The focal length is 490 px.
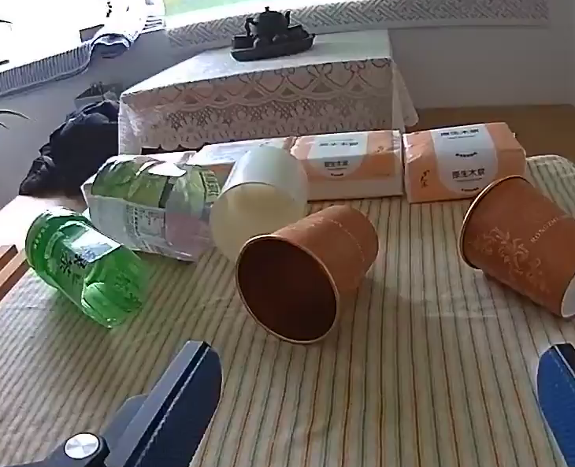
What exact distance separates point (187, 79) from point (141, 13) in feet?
3.301

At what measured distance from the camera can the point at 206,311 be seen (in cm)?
35.4

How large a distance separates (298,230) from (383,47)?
3.455 ft

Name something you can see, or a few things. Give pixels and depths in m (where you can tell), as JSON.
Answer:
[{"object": "green bottle", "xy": [88, 267], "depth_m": 0.325}, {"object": "orange cup", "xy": [309, 271]}, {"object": "white cup", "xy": [261, 196], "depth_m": 0.361}, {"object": "striped tablecloth", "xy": [376, 420], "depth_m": 0.242}, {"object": "flattened clear bottle", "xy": [151, 200]}]

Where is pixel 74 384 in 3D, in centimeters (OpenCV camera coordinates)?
(-15.0, 10.2, 30.1)

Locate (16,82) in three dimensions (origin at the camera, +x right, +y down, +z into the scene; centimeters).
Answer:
(-134.6, -69.9, 201.8)

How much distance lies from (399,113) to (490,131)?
0.693 meters

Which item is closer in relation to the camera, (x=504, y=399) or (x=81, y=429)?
(x=504, y=399)

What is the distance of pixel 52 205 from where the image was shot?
58.01 inches

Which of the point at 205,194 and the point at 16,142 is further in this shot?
the point at 16,142

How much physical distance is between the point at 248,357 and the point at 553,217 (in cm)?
21.2

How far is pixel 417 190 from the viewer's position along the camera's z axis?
0.439 m

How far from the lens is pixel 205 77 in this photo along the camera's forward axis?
1194mm

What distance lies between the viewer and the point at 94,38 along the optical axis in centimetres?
179.9

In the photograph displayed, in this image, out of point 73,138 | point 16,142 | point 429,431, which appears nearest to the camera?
point 429,431

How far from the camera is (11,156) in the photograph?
221.7 centimetres

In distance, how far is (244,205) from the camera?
36.5 cm

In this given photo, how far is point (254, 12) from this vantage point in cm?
171.2
